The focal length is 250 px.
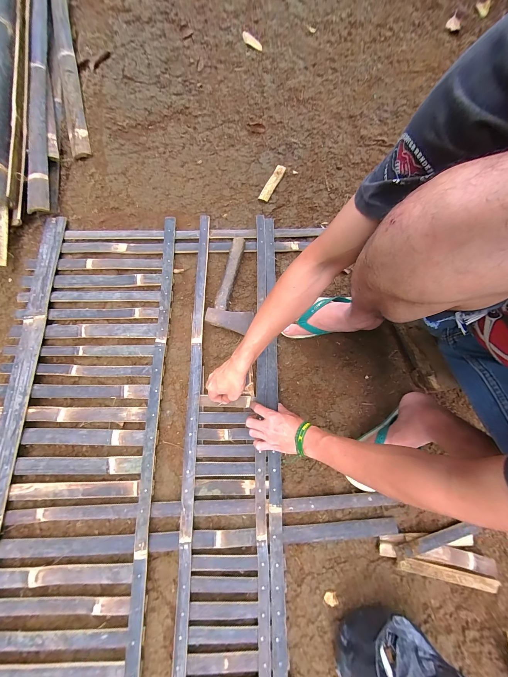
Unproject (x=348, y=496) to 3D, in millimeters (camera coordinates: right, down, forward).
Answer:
(208, 347, 539)

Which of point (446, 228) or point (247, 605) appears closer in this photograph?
point (446, 228)

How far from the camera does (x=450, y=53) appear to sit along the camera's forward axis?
0.927 m

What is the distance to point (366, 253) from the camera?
239 millimetres

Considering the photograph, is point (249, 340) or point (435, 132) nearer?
point (435, 132)

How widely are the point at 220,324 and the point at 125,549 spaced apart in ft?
1.715

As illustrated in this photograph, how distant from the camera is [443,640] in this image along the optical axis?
49.2 cm

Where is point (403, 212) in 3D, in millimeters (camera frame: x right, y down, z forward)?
(118, -100, 194)

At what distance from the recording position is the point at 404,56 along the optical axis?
0.906 metres

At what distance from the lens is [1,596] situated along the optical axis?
1.625 feet

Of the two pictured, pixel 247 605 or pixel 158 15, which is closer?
pixel 247 605

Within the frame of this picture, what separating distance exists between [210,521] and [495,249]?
64.7 centimetres

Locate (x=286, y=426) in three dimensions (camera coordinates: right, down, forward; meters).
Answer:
(0.064, 0.176, 0.490)

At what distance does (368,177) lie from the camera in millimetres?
305

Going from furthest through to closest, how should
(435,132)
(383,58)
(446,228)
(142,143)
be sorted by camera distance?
(383,58) → (142,143) → (435,132) → (446,228)

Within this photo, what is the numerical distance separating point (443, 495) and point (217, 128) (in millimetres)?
1065

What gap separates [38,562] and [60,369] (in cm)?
40.1

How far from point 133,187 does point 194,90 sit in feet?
1.383

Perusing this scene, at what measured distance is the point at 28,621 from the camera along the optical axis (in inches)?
19.23

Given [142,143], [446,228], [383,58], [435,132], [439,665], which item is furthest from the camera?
[383,58]

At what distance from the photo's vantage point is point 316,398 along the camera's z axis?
61.4 cm

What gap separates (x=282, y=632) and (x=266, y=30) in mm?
1733

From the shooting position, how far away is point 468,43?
0.945m
